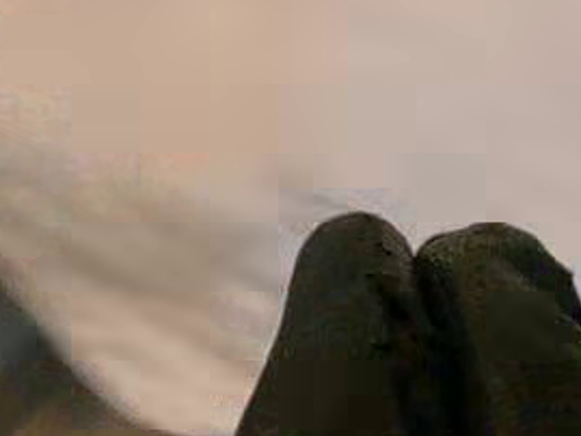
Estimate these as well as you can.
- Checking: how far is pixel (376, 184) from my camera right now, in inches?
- approx. 10.1 inches
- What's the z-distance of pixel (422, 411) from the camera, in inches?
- approx. 2.6 inches
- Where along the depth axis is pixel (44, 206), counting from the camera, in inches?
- approx. 17.2 inches
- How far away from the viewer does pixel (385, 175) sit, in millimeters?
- approx. 254 millimeters
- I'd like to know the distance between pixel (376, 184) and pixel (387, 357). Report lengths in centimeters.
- approx. 18.9 centimeters
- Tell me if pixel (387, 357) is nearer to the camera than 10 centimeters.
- yep
